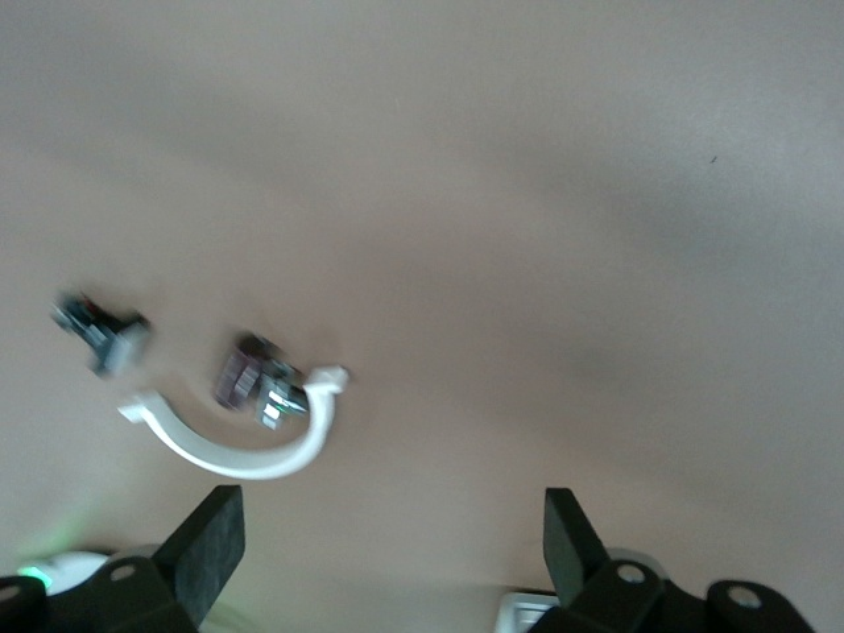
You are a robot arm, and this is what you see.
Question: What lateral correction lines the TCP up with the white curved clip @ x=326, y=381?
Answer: 7.0 centimeters to the left

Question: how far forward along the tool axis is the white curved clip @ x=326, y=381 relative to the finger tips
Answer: 24.5 centimeters

